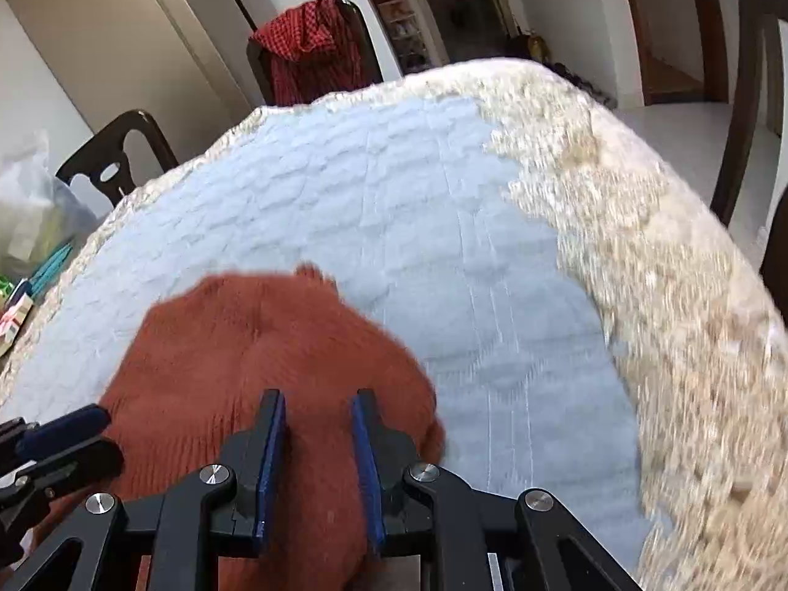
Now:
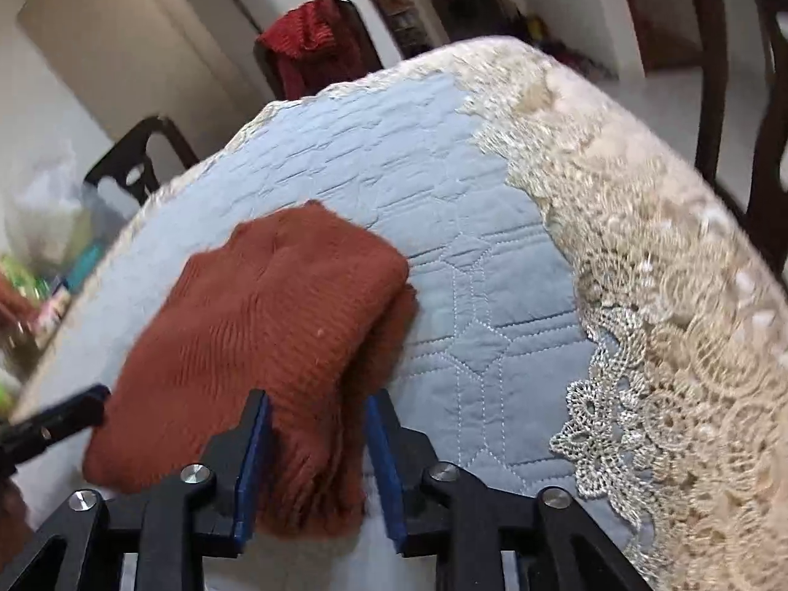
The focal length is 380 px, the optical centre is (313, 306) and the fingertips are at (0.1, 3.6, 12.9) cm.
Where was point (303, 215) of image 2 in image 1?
[290, 282]
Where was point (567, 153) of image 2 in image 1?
[625, 232]
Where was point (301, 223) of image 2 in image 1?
[287, 291]
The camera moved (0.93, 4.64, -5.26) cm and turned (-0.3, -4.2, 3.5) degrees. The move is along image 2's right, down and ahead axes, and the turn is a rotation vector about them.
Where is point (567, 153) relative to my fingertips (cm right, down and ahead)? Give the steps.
In image 1: (625, 232)
Lens distortion: too large to triangulate
Depth by eye ≈ 18.5 cm
Right of the camera ≈ 16.0 cm
Down from the camera ≈ -9.6 cm
Offset = (right, down, depth) − fingertips = (16.0, -9.6, 18.5) − (0.1, 3.6, 12.9) = (15.9, -13.2, 5.6) cm
Between the fingers? no
